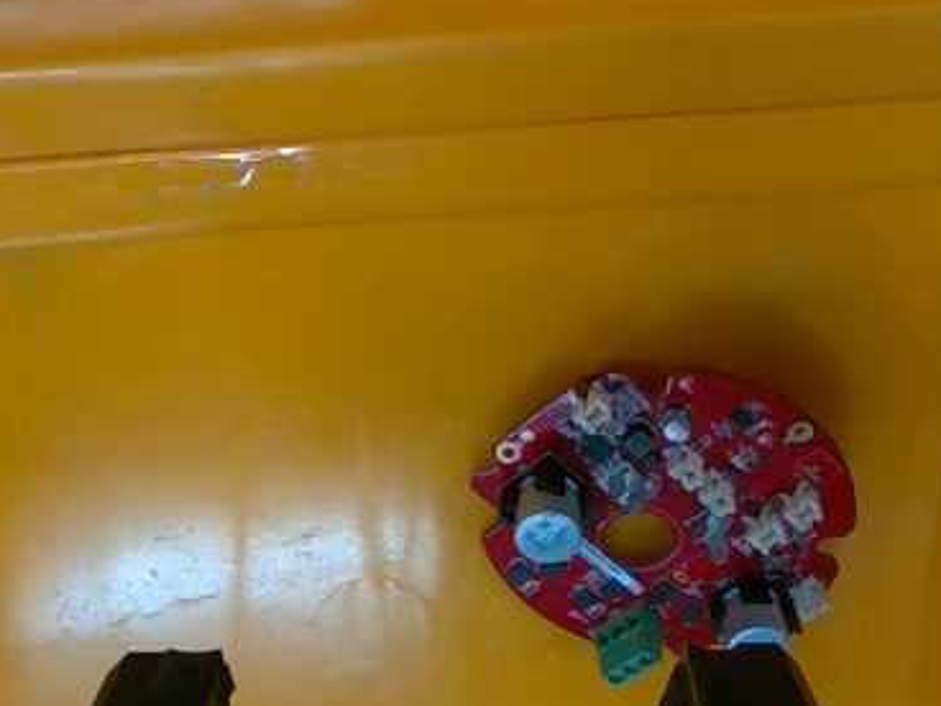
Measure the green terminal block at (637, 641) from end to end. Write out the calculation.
Real size ≈ 1.8 cm
Edges: (598, 661), (660, 630)
Apparent size = √((660 - 598)² + (661 - 630)²) = 69 px
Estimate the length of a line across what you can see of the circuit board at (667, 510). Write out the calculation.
Real size ≈ 8.7 cm
Edges: (499, 519), (854, 500)
Apparent size = √((854 - 499)² + (519 - 500)²) = 356 px
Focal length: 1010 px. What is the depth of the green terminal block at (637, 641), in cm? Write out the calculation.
Depth = focal length · real size / apparent size = 1010 · 1.8 / 69 = 26.3 cm
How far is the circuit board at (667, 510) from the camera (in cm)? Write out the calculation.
Depth = focal length · real size / apparent size = 1010 · 8.7 / 356 = 24.7 cm
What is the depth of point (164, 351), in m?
0.240
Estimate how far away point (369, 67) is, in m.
0.155
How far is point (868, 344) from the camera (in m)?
0.246
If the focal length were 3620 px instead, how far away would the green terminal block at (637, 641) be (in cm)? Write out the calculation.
Depth = focal length · real size / apparent size = 3620 · 1.8 / 69 = 94.4 cm
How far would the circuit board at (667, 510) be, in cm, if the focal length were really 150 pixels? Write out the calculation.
Depth = focal length · real size / apparent size = 150 · 8.7 / 356 = 3.7 cm
